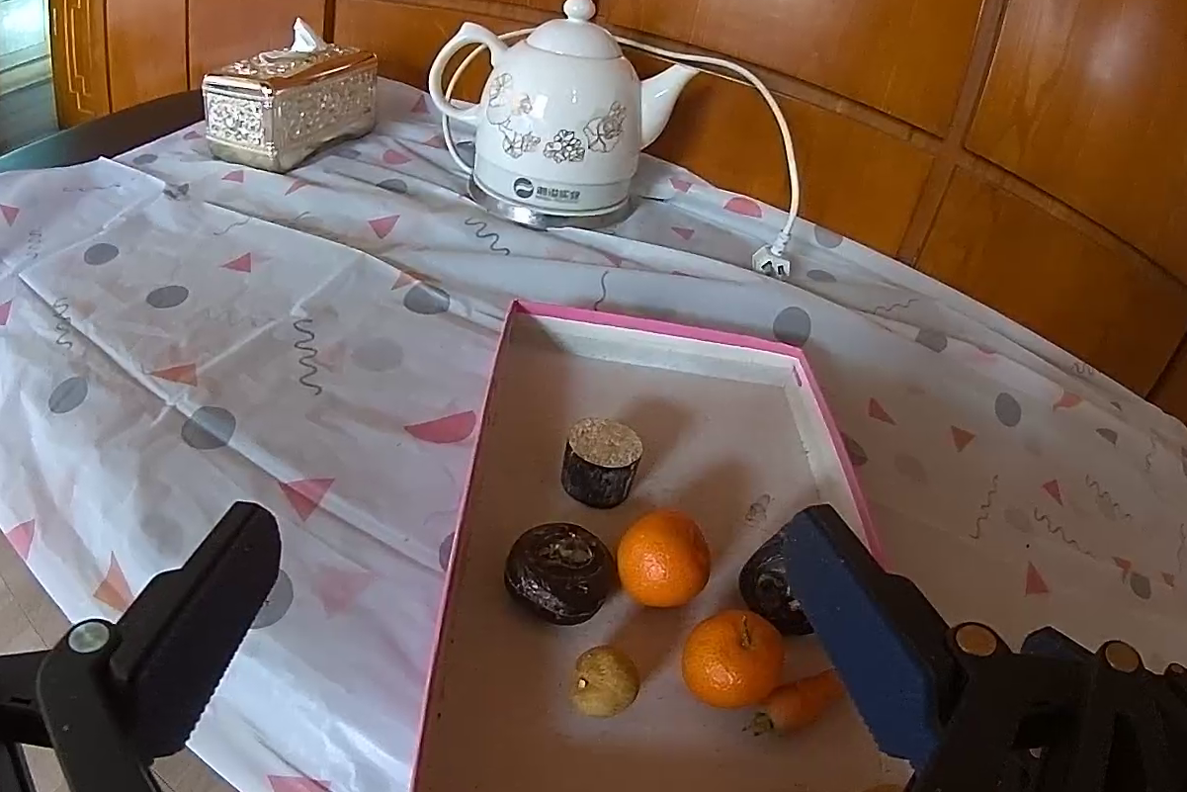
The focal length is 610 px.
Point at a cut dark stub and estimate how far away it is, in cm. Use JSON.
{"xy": [604, 453], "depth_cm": 26.1}
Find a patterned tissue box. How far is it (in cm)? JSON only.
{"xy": [275, 105], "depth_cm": 50.1}
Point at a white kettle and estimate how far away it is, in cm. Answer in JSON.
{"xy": [565, 119], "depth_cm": 45.8}
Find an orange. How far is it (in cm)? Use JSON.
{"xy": [664, 561], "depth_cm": 21.2}
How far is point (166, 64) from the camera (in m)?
0.91
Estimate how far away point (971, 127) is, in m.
0.43
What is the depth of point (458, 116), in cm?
52.1
